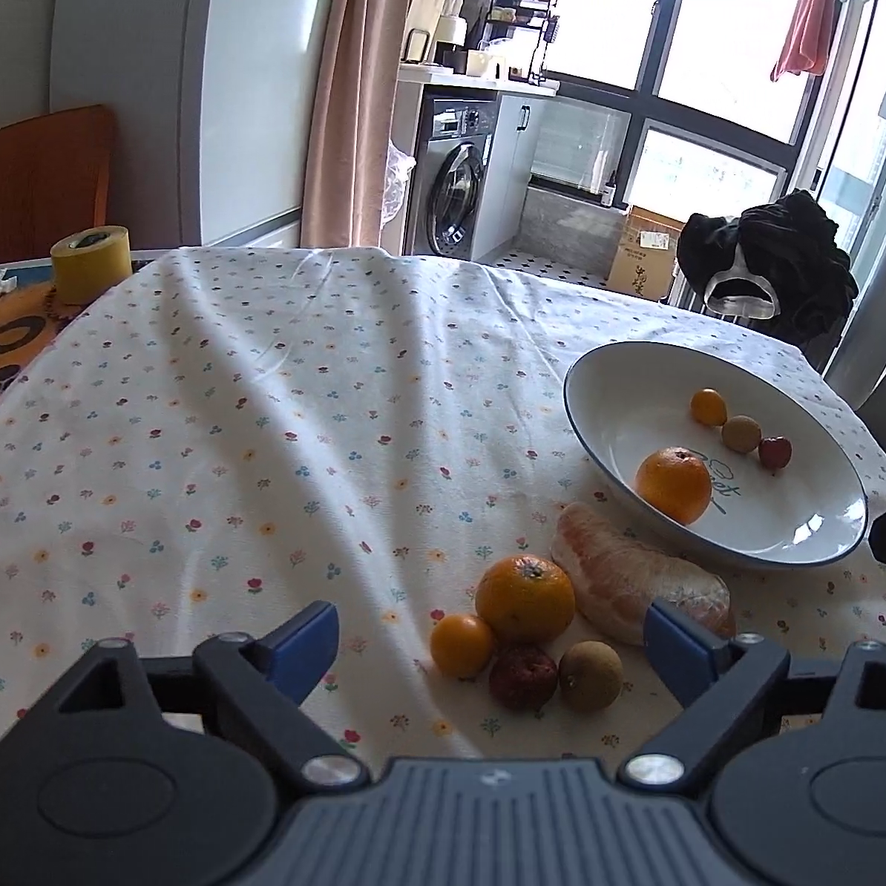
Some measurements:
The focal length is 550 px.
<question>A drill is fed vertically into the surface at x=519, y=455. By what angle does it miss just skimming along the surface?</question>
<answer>about 90°</answer>
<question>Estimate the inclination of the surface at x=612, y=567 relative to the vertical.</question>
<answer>about 72°</answer>
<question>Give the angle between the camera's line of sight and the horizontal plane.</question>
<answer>about 39°</answer>
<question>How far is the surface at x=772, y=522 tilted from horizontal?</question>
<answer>about 2°</answer>
